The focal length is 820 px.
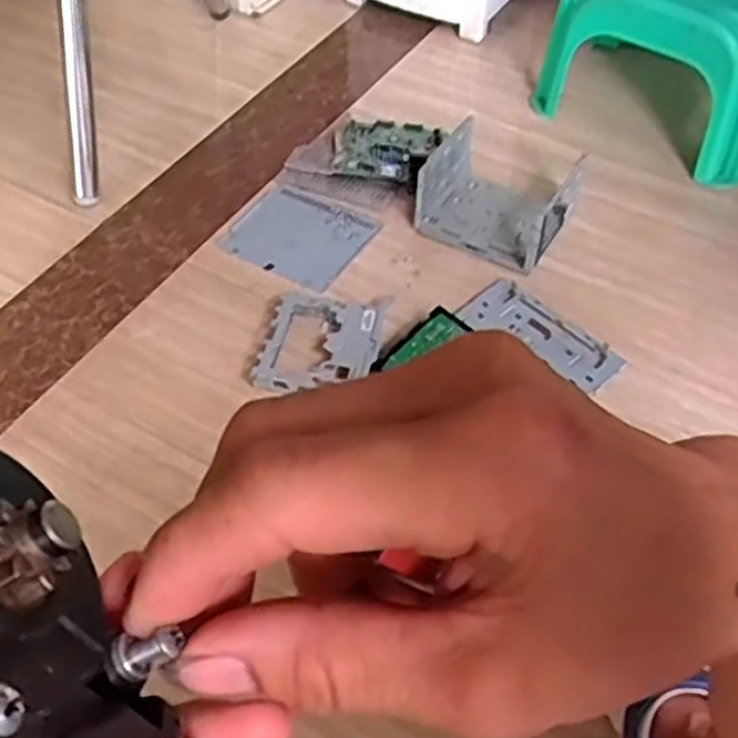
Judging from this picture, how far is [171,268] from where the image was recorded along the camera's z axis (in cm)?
107.4

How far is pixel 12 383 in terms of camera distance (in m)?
0.976

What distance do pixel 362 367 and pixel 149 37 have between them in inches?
33.05

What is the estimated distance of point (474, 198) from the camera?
3.630 ft

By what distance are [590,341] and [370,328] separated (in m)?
0.257

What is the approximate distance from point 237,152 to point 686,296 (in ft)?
2.134

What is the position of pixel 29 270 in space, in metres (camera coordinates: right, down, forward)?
(-0.439, -0.126, 1.081)

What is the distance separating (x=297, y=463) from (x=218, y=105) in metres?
1.233

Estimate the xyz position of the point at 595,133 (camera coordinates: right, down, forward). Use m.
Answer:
(0.325, -0.337, 1.197)

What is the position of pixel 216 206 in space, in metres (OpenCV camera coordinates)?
(-0.210, -0.223, 1.153)

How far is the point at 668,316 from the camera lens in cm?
100.9

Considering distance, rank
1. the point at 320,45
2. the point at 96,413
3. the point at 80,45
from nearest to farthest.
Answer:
the point at 96,413
the point at 80,45
the point at 320,45

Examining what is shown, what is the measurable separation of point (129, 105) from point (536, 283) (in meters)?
0.697

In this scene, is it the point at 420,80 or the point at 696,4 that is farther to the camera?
the point at 420,80

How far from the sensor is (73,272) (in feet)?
3.521

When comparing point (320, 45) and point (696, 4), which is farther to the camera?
point (320, 45)

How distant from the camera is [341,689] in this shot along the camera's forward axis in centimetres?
15.9

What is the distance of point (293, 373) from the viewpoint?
95.9 cm

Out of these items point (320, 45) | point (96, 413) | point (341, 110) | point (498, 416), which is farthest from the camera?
point (320, 45)

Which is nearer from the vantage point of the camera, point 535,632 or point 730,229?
point 535,632

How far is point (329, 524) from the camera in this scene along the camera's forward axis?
14.3cm

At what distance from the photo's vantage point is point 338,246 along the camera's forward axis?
1.082 meters

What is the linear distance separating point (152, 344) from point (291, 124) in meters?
0.417
